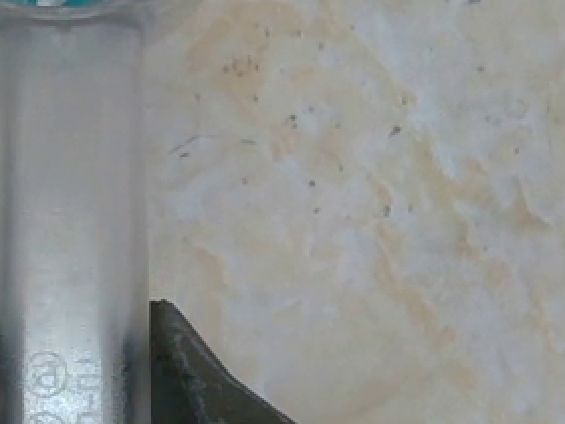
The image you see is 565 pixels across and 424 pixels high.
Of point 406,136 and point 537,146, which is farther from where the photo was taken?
point 537,146

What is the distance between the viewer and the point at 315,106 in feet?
1.042

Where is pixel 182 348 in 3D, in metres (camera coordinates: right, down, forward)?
(-0.014, 0.018, 0.118)

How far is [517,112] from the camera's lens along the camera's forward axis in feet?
1.162

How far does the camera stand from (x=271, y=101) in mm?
310

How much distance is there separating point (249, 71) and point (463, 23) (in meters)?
0.085

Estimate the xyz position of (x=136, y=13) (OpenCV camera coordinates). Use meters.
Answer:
(-0.022, -0.030, 0.130)

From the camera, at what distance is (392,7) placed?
12.75 inches

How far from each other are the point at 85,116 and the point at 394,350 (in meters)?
0.245

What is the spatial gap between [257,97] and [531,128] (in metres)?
0.113

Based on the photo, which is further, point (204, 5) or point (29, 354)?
point (204, 5)

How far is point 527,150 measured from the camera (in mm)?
359

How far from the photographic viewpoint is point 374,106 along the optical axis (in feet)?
1.075

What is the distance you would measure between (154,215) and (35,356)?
0.606ft

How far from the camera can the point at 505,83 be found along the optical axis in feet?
1.147

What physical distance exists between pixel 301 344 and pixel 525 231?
0.101 meters

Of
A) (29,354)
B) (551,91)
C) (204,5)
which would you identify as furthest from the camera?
(551,91)

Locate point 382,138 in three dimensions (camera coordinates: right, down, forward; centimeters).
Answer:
(3.4, -2.7, 33.1)

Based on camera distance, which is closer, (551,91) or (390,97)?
(390,97)

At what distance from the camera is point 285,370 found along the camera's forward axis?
331 mm

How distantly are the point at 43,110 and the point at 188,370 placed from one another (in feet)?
0.141

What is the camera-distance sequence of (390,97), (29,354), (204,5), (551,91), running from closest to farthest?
(29,354), (204,5), (390,97), (551,91)

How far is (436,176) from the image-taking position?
13.54 inches
